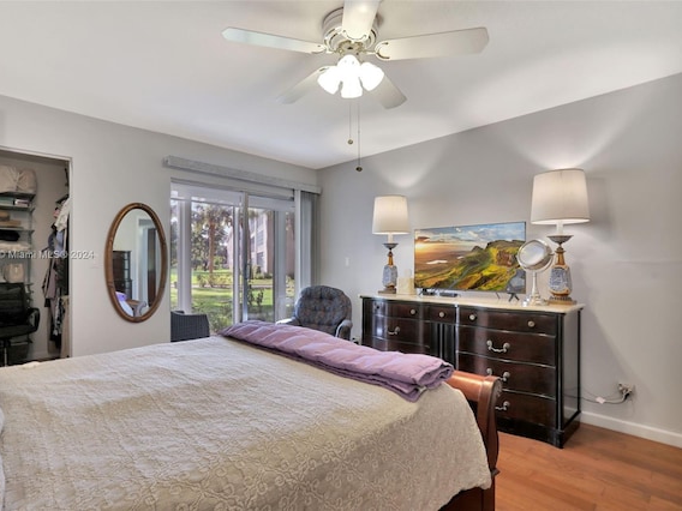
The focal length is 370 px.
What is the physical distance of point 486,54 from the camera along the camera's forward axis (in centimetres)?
227

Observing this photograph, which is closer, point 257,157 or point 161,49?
point 161,49

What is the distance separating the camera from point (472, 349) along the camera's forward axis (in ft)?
9.51

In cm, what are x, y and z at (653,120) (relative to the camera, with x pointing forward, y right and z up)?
(269, 220, 95)

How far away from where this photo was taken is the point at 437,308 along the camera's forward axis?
315 centimetres

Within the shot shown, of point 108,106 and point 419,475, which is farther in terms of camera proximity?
point 108,106

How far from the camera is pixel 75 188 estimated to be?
3018 millimetres

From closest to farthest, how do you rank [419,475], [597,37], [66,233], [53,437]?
1. [53,437]
2. [419,475]
3. [597,37]
4. [66,233]

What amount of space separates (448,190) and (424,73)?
147 centimetres

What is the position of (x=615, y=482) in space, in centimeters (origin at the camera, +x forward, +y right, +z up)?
(214, 154, -128)

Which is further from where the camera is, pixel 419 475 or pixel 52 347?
pixel 52 347

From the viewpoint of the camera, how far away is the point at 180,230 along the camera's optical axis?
401 centimetres

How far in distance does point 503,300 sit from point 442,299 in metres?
0.52

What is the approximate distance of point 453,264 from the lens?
364 centimetres

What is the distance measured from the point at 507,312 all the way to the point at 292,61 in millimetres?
2284

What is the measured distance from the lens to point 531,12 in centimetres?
190

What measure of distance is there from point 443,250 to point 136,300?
3052 millimetres

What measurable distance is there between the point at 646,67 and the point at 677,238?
1.15 meters

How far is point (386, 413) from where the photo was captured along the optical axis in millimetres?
1239

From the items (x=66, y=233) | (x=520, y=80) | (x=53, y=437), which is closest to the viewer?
(x=53, y=437)

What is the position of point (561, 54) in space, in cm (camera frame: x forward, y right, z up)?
(229, 133, 122)

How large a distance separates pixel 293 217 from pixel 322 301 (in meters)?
1.41

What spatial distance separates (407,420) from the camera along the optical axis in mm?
1259
